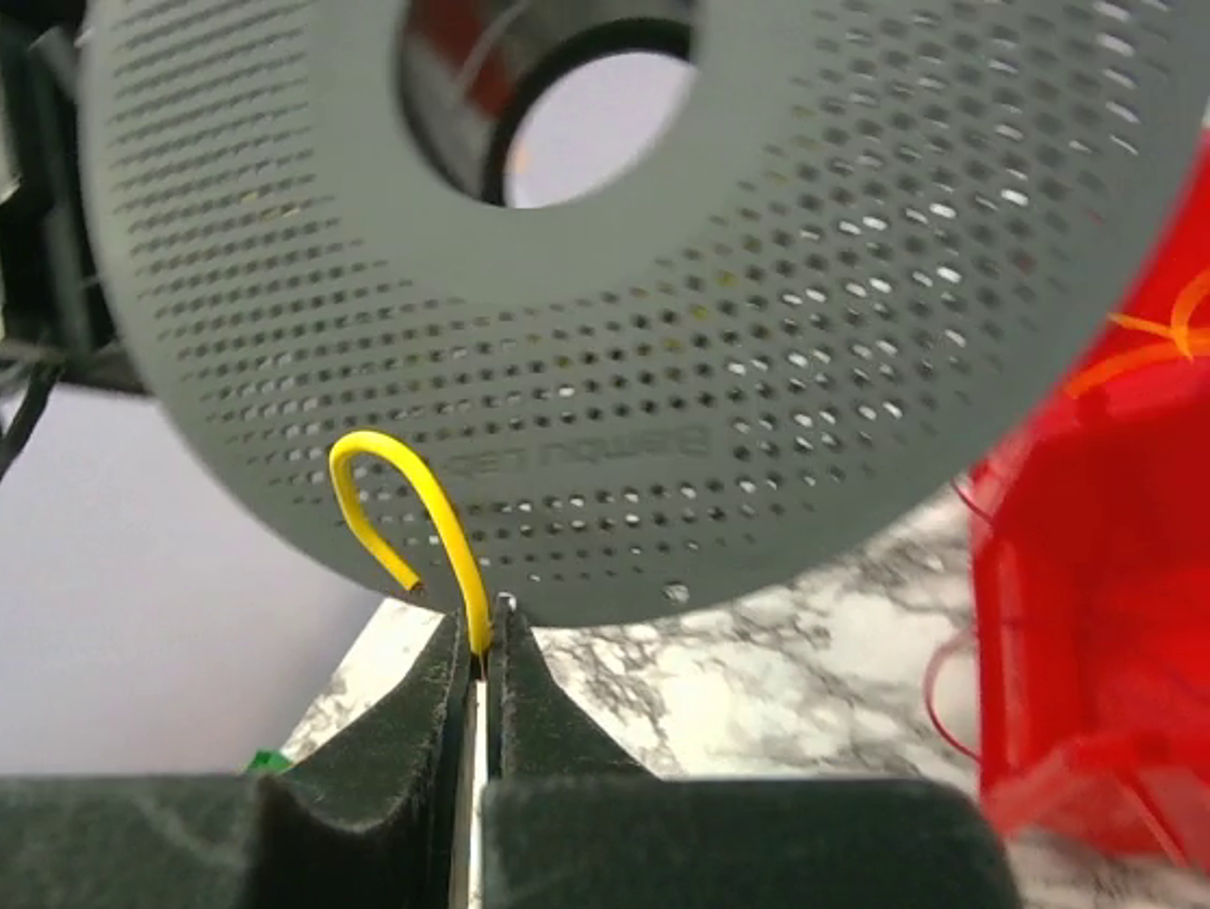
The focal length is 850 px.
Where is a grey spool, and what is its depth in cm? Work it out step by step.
Position in the image: (686, 378)
Edge pixels: (116, 312), (1106, 312)
Apparent size = 1106 - 116 = 990 px
Real size ≈ 17.6 cm
Distance from the camera = focal length · real size / apparent size = 850 · 17.6 / 990 = 15.1 cm
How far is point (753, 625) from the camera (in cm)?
41.8
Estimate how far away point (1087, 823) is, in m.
0.235
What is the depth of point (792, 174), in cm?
13.3
